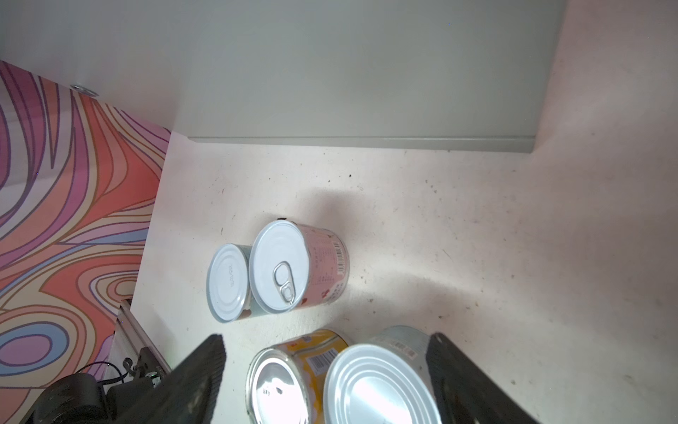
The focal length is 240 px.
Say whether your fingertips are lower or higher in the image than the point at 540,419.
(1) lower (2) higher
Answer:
2
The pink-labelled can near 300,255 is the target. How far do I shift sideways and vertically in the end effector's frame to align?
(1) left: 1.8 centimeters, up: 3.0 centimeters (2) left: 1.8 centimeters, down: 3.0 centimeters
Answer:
2
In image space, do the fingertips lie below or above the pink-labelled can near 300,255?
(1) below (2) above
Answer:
1
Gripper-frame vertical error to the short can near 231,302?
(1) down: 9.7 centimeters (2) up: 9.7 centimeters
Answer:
1
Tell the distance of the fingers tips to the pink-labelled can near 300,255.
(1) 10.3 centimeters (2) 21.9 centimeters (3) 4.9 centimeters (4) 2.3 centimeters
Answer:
1
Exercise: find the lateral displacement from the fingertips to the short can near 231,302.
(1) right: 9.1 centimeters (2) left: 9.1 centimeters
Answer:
2
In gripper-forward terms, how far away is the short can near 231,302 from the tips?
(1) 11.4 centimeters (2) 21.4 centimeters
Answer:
1
